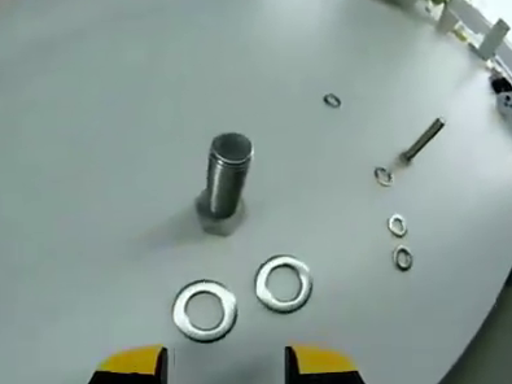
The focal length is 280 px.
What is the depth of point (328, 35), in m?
0.29
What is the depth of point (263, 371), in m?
0.14
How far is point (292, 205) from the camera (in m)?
0.18
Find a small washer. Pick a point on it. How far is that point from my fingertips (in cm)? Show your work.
Where the fingertips would meet: at (216, 333), depth ≈ 12.4 cm
Small washer: at (275, 305), depth ≈ 15.8 cm
Forward = object depth − fingertip depth = 15.8 − 12.4 = 3.4 cm
Right of the fingertips ≈ 3.5 cm
Down from the fingertips ≈ -0.4 cm
Straight-line distance = √(forward² + right² + down²) = √(3.4² + 3.5² + (-0.4)²) = 4.9 cm
